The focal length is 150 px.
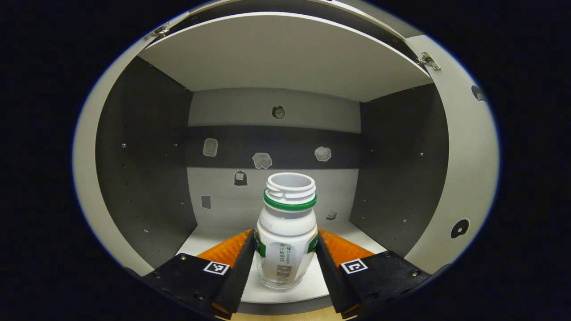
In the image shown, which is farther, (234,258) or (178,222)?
(178,222)

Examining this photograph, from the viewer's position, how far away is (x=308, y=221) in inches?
3.66

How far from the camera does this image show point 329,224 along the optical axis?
1.320ft

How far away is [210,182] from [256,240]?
0.902 feet

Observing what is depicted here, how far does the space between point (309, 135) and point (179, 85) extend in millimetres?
355

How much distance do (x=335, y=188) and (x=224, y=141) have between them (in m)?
0.33

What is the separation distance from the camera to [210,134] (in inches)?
12.31

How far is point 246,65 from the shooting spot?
201 millimetres

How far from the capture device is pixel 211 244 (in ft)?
0.85

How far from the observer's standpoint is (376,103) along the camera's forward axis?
11.48 inches

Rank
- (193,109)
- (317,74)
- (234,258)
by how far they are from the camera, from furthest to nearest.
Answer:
(193,109) > (317,74) > (234,258)

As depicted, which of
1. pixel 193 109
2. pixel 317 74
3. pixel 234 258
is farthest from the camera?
pixel 193 109

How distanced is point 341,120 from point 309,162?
0.539 feet

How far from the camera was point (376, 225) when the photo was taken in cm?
28.1

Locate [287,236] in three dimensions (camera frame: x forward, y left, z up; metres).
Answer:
(0.087, -0.002, -0.058)

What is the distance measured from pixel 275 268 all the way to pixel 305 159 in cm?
29.3

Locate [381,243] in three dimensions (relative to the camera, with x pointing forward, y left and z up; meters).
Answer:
(0.239, -0.246, -0.234)

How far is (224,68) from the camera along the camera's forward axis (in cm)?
20.1

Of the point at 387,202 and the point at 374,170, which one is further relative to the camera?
the point at 374,170

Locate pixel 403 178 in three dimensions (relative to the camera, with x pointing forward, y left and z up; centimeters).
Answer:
(21.8, -25.0, -3.7)

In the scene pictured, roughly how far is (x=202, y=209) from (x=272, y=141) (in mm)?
287

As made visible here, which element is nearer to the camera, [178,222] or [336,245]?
[336,245]

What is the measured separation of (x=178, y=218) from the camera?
0.777 feet
